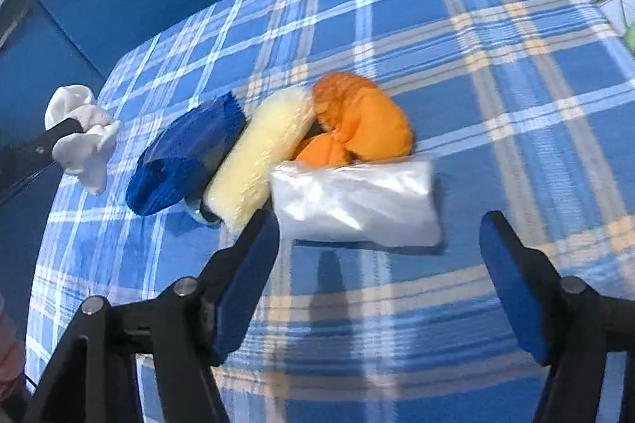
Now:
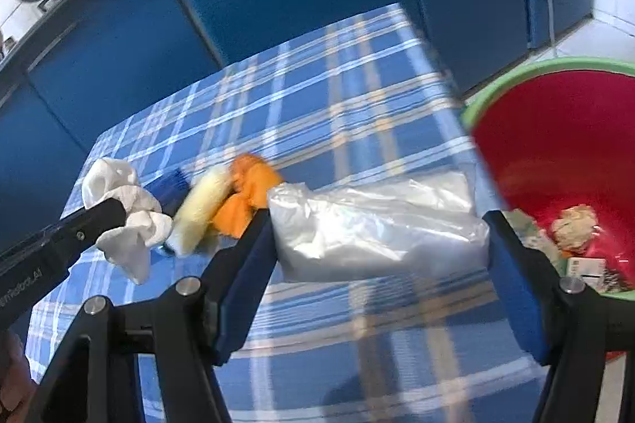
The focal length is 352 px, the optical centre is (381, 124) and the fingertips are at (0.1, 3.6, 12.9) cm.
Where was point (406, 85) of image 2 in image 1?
[552, 1]
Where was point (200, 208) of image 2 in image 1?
[266, 155]
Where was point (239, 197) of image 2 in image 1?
[331, 138]
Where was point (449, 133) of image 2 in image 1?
[628, 69]
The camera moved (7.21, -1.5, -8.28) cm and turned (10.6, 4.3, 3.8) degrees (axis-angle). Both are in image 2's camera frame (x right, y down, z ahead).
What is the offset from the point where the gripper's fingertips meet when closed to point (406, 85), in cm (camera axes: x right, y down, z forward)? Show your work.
Same point in image 1: (552, 1)
Lens distortion: too large to triangulate
Depth by eye ≈ 31.0 cm
Right of the camera = (x − centre x) × depth ÷ focal length = (406 − 381) × 31.0 ÷ 352 = 2.2 cm
Down from the camera = (y − centre y) × depth ÷ focal length = (85 − 124) × 31.0 ÷ 352 = -3.4 cm
From the fingertips = (right, down, depth) − fingertips = (2.2, -3.4, 31.0) − (0.1, 3.6, 12.9) = (2.1, -7.0, 18.1) cm
Between the fingers? no
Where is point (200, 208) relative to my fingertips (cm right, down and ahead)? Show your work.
Same point in image 1: (266, 155)
Lens distortion: too large to triangulate
Depth by eye ≈ 24.1 cm
Right of the camera ≈ -14.0 cm
Down from the camera ≈ 6.5 cm
From the fingertips = (right, down, depth) − fingertips = (-14.0, 6.5, 24.1) − (0.1, 3.6, 12.9) = (-14.1, 2.9, 11.2) cm
Between the fingers? no
